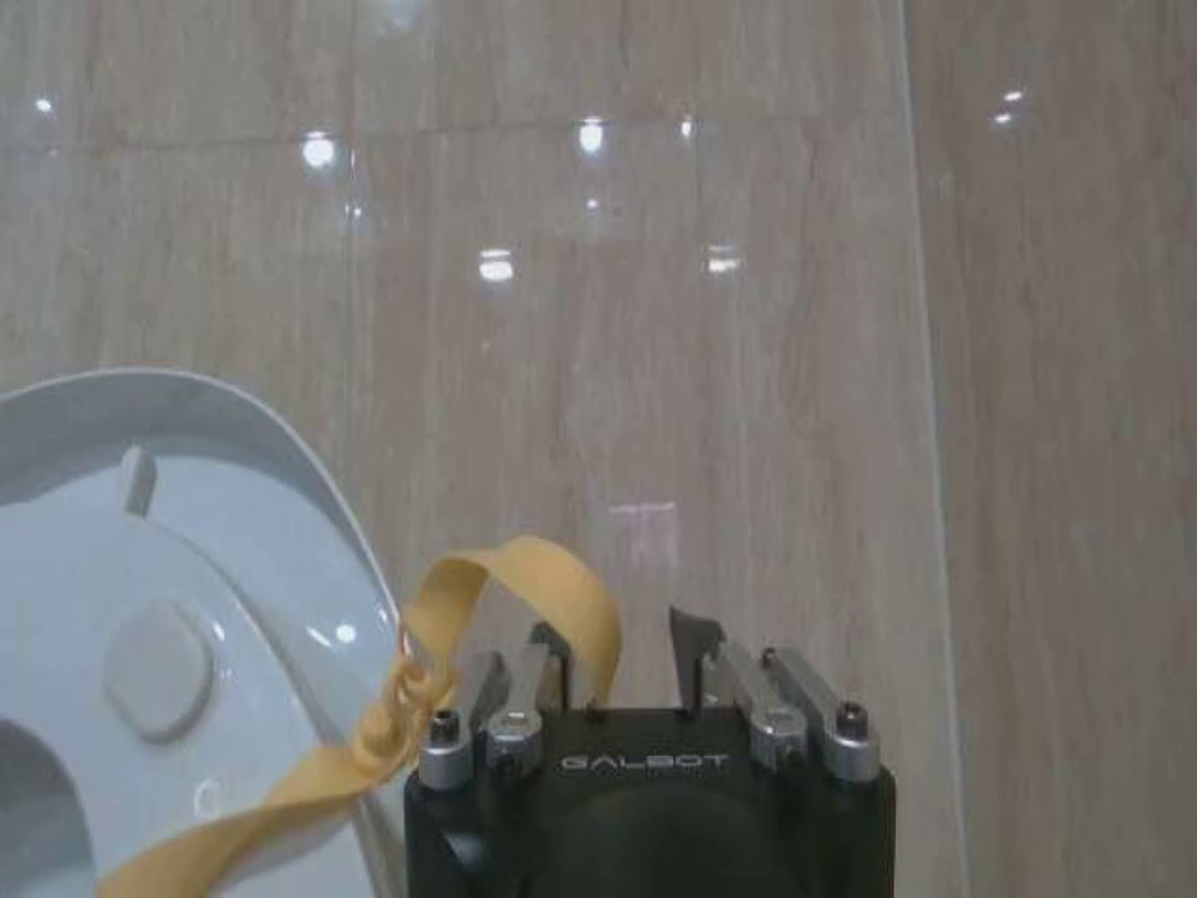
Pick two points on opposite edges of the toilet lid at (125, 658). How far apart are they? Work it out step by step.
Physical size ≈ 12.1 cm
Opposite edges: (33, 503), (218, 815)
Apparent size = √((218 - 33)² + (815 - 503)²) = 363 px
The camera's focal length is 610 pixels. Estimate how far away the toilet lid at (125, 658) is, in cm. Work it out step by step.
Depth = focal length · physical size / apparent size = 610 · 12.1 / 363 = 20.3 cm
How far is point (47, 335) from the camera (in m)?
0.495
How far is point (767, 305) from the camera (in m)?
0.482
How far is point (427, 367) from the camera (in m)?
0.487
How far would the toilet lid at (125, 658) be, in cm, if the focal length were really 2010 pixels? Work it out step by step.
Depth = focal length · physical size / apparent size = 2010 · 12.1 / 363 = 67.0 cm
